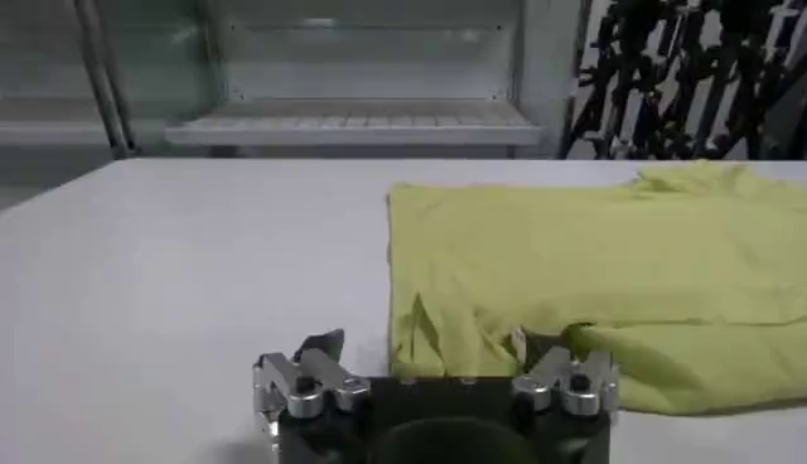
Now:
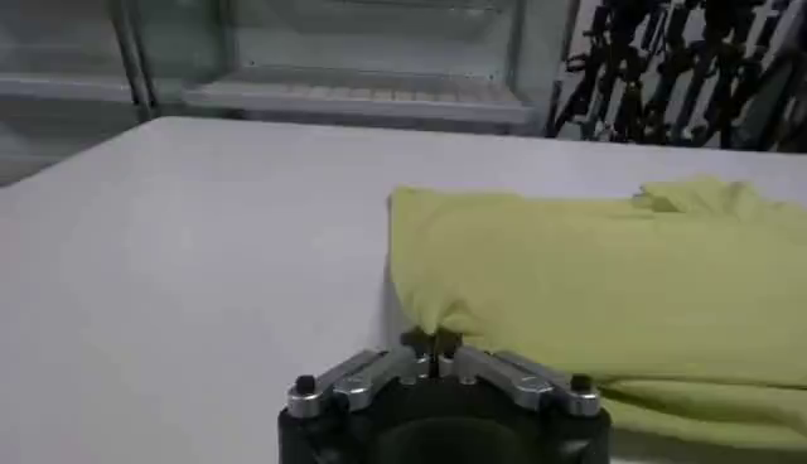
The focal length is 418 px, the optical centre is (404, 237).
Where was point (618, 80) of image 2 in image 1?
[633, 91]
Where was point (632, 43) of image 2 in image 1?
[645, 52]
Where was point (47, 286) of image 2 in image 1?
out of view
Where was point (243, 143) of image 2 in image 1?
[212, 185]
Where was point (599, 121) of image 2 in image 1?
[615, 136]
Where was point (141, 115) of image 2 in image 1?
[118, 156]
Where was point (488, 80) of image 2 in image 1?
[491, 100]
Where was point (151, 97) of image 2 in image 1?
[129, 138]
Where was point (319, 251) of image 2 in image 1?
[289, 338]
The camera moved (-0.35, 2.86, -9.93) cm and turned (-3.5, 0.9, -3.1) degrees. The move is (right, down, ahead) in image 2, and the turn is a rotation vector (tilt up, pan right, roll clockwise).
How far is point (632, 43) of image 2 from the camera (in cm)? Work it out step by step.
Match in image 1: (645, 52)
Lens distortion: small
Corrected for the turn = (645, 52) rotated by (3.5, -0.9, 3.1) degrees = (654, 36)
Disparity in x = 654 - 632 = 22 px
Pixels from centre = 654 - 404 = 250 px
Depth = (focal length × move right - pixels from centre × move ahead) / disparity = (418 × (-0.35) - 250 × (-9.93)) / 22 = (-146.3 - (-2482.5)) / 22 = 2336.2 / 22 = 106.2 cm
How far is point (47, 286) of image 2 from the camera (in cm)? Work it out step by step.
Match in image 1: out of view, so can't triangulate
Estimated depth ≈ 28.5 cm
